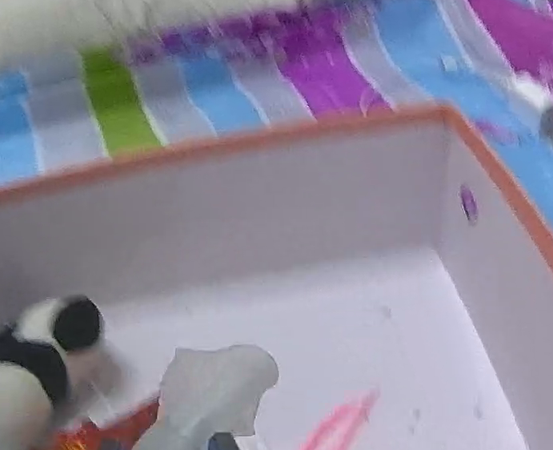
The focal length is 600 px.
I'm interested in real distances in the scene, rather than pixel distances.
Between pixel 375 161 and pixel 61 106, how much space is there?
1.113ft

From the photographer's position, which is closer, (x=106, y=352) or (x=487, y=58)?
(x=106, y=352)

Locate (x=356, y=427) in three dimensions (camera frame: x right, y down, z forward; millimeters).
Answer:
(47, 110, 316)

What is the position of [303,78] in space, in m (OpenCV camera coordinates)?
(0.030, -0.146, 0.585)

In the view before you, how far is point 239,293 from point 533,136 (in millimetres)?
312

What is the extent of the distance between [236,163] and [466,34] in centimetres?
38.9

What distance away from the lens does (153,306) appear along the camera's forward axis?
1.277ft

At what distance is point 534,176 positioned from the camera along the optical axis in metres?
0.469

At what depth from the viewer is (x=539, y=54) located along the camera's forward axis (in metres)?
0.565

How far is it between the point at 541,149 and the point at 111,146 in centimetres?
38.5

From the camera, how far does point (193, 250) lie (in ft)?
1.239

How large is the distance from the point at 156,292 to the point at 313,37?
1.146ft

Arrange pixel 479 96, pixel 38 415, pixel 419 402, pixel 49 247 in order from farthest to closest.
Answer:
pixel 479 96, pixel 49 247, pixel 419 402, pixel 38 415

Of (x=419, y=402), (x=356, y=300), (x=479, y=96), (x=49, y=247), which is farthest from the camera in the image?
(x=479, y=96)

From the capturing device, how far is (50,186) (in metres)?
0.326

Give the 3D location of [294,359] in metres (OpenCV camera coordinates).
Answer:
(0.012, 0.080, 0.354)

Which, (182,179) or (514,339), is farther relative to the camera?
(182,179)

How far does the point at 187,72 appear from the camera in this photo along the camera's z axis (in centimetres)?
58.2

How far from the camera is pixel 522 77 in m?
0.565

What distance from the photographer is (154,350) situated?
1.187 feet

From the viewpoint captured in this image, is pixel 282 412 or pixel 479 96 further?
pixel 479 96

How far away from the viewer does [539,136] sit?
0.504 meters

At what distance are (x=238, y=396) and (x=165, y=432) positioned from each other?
23mm
